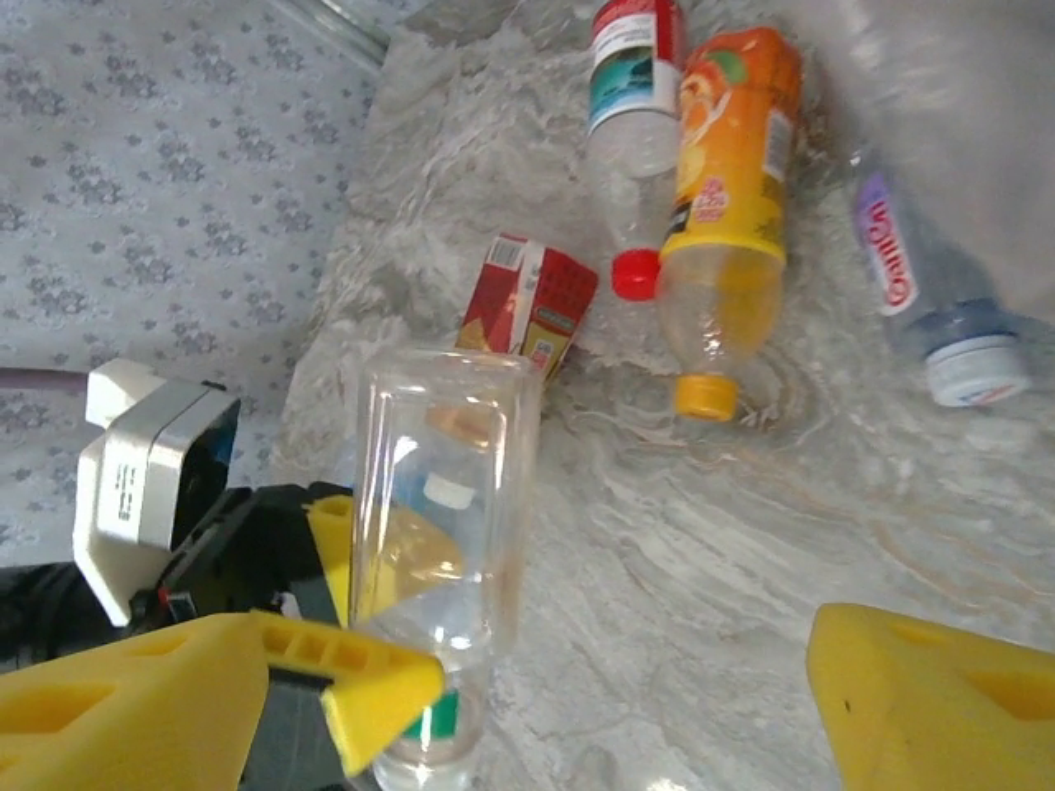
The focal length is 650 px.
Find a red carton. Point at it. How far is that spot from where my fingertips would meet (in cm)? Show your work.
Where the fingertips would meet: at (536, 639), depth: about 9.3 cm
Red carton: at (528, 305), depth: about 39.4 cm
Forward = object depth - fingertip depth = 39.4 - 9.3 = 30.1 cm
Right of the fingertips: about -0.2 cm
Down from the fingertips: about -9.1 cm
Total distance = sqrt(forward^2 + right^2 + down^2) = sqrt(30.1^2 + (-0.2)^2 + (-9.1)^2) = 31.4 cm
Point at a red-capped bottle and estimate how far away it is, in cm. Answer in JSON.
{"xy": [632, 99], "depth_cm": 37.5}
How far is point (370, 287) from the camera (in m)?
0.654
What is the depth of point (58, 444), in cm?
62.8
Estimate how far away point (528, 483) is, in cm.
21.0
